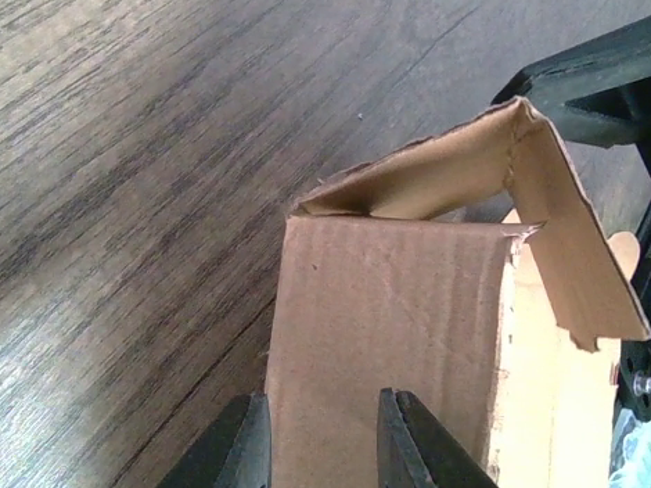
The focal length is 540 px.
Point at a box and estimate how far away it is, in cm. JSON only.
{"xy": [403, 301], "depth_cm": 10.1}
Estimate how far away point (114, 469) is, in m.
0.144
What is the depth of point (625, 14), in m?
0.347
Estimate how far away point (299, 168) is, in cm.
18.3
